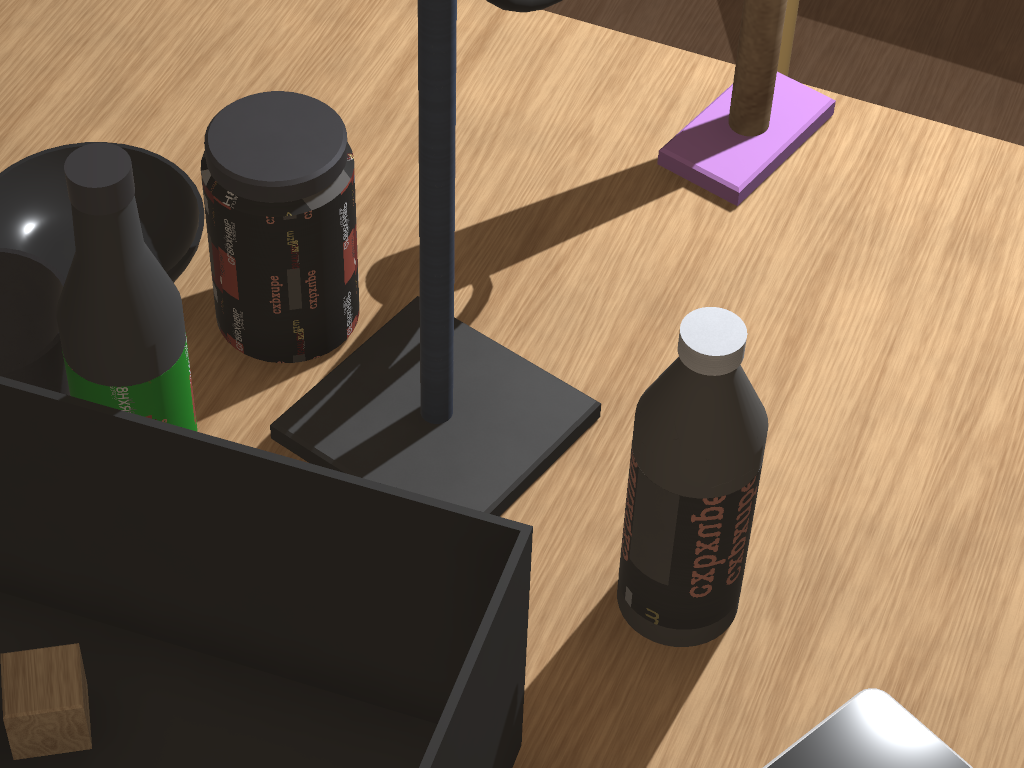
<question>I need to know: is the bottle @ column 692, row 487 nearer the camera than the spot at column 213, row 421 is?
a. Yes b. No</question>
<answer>a</answer>
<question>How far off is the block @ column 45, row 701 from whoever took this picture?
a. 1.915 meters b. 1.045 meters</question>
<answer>b</answer>
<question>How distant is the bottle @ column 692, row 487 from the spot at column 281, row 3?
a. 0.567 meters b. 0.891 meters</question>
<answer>a</answer>
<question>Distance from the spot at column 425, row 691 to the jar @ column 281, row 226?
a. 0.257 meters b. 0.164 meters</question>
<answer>a</answer>
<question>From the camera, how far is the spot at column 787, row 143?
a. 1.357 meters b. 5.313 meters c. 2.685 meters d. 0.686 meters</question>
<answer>a</answer>
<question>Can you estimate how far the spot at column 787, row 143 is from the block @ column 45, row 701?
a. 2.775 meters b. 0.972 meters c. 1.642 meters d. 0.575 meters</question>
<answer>d</answer>
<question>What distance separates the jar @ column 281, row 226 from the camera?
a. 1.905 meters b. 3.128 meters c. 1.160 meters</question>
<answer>c</answer>
